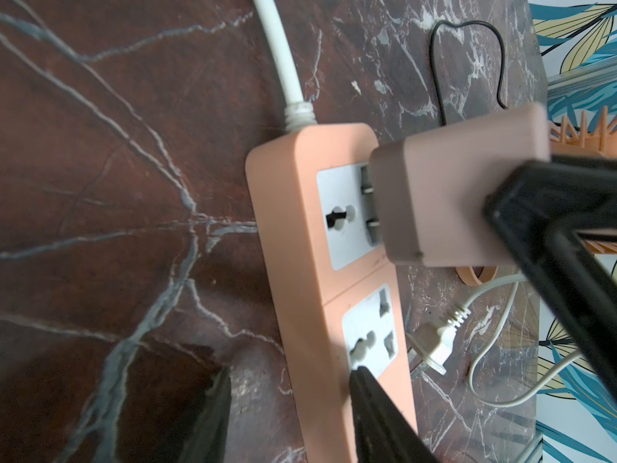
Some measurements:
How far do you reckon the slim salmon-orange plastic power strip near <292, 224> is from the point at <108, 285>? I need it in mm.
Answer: 59 millimetres
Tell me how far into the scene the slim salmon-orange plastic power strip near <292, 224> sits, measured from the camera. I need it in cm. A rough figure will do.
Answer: 9 centimetres
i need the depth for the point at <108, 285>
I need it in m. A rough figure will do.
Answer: 0.07 metres
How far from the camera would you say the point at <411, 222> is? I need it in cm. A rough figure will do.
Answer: 9 centimetres
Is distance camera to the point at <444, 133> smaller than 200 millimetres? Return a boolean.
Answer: true
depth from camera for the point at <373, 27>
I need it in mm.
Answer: 164 millimetres
